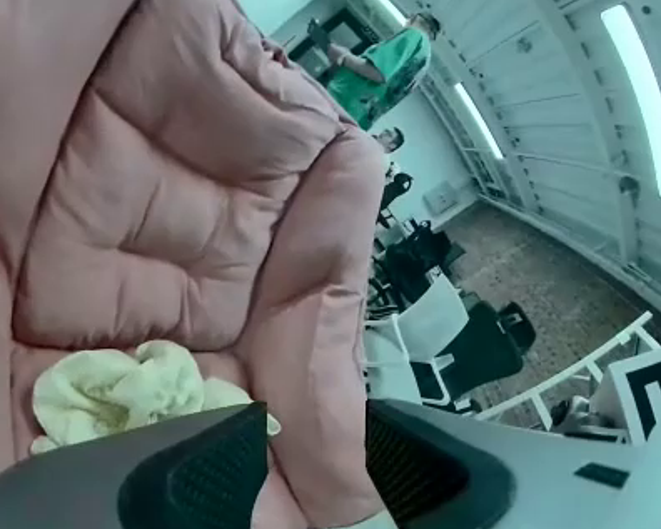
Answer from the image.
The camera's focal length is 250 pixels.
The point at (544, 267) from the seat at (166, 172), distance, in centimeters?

Roughly 369.5 centimeters.

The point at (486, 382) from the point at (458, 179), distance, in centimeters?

Roughly 436.1 centimeters.

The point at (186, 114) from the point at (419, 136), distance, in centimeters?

Roughly 510.5 centimeters.

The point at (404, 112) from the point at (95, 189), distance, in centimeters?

Roughly 516.1 centimeters.

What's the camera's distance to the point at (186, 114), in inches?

Roughly 9.9 inches.

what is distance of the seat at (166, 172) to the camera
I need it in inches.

Roughly 11.1 inches.

